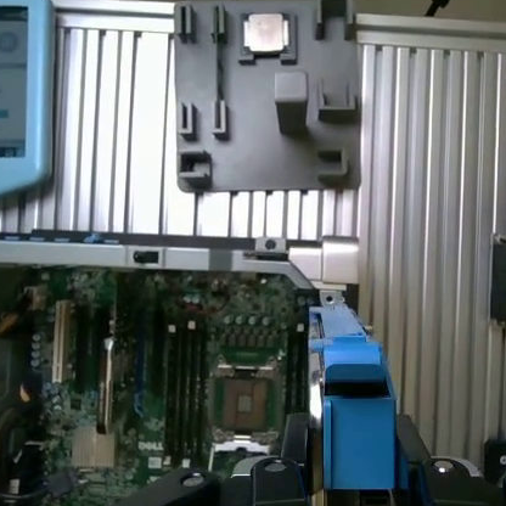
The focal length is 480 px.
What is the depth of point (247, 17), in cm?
54.0
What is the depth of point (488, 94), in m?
0.559
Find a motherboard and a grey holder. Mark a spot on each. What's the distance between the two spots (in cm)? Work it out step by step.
Motherboard: pixel (169, 369), depth: about 51.8 cm
Grey holder: pixel (302, 146), depth: about 54.4 cm
Difference in the image plane: about 28.5 cm
Depth difference = 54.4 - 51.8 = 2.6 cm
Distance = sqrt(difference in the image plane^2 + depth difference^2) = sqrt(28.5^2 + 2.6^2) = 28.6 cm
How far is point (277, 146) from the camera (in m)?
0.543
